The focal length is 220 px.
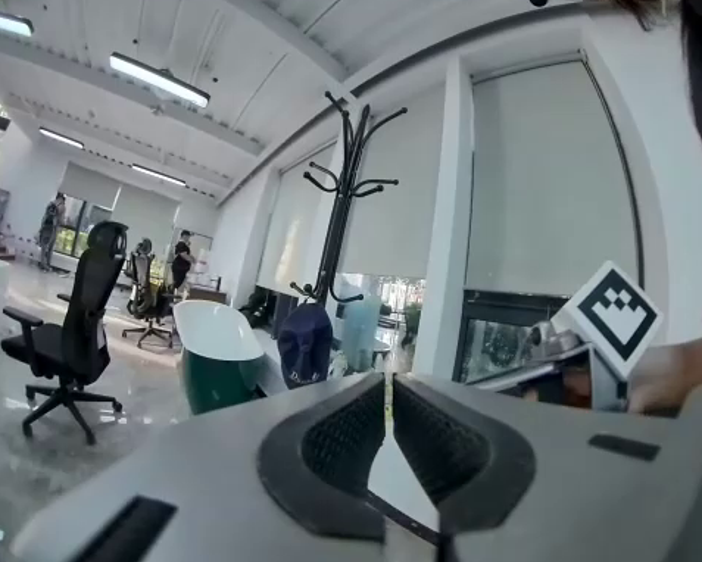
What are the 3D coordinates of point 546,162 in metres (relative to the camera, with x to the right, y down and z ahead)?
(0.907, -0.554, 0.710)

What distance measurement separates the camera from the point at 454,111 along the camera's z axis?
90.5 cm

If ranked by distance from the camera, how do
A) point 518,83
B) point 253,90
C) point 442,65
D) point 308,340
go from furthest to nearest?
point 253,90 > point 442,65 > point 518,83 > point 308,340

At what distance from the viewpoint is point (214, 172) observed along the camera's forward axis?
402.7 centimetres

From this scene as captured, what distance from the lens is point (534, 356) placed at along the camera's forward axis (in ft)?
0.521

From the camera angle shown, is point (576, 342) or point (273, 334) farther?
point (273, 334)

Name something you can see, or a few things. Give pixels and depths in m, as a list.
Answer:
- cap (305, 343): 0.522 m
- rack (343, 193): 0.671 m

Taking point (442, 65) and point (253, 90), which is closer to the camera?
point (442, 65)

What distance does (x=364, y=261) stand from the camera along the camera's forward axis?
55.78 inches

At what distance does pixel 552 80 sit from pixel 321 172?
206.7 cm

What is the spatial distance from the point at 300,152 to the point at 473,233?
245.7cm

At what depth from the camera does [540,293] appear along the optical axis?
715mm

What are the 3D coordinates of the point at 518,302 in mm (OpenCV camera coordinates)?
(746, 111, 828)

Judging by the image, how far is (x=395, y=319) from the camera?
150.8 centimetres

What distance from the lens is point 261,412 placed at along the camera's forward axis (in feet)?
0.246

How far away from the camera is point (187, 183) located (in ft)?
13.815

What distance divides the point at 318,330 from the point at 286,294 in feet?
6.192

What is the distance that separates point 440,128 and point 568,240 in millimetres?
1006
